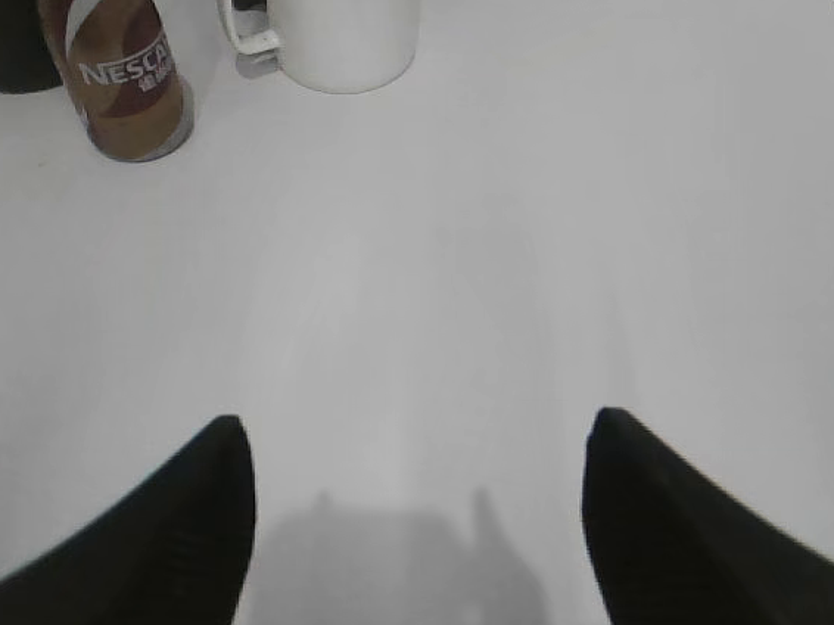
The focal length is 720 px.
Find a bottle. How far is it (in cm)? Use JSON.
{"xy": [105, 36], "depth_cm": 32.8}
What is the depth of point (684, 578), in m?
0.082
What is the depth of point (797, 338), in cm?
33.3
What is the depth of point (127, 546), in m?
0.081
